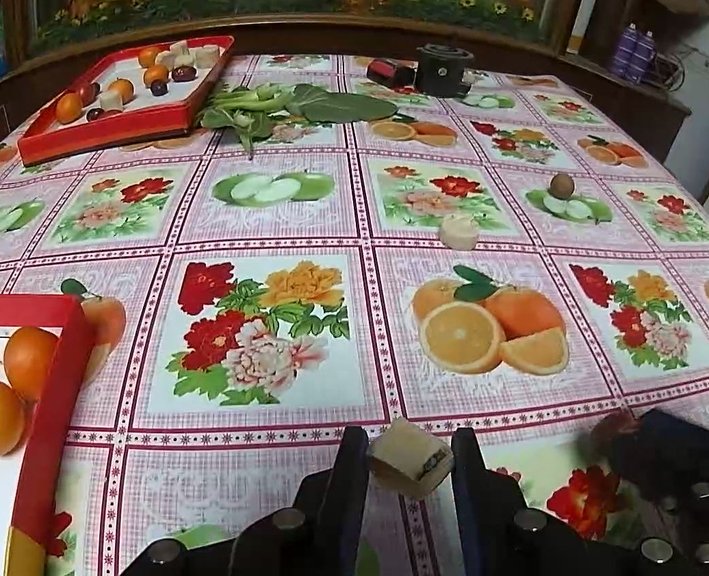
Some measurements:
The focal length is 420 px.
Input: At what distance from the camera does the brown round fruit at pixel [562, 186] appear, in cm? Roughly is fine. Just the number.
Output: 30
Input: With the pale fruit chunk at pixel [411, 461] as zero, what's the depth of point [625, 228], in cm? Roughly is fine. Just the number.
Output: 19
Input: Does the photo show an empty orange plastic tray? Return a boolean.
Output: false
Input: Would you say point [324, 173] lies more than 60cm from where the camera is? Return a boolean.
Output: false
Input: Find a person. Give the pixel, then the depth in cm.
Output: no person visible
